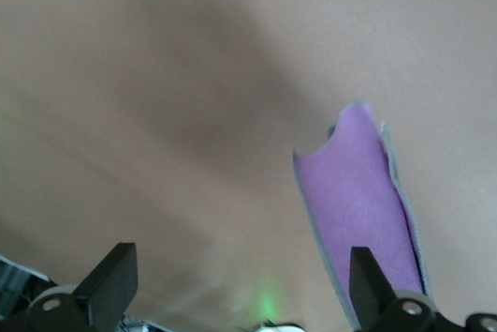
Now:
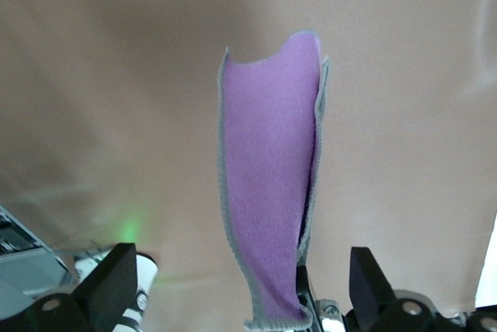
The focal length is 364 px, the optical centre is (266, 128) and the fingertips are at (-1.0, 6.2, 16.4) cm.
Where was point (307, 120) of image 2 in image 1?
[388, 192]
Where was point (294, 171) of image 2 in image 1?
[397, 251]
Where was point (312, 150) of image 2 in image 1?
[405, 222]
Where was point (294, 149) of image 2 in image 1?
[388, 228]
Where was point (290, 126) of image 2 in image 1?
[375, 204]
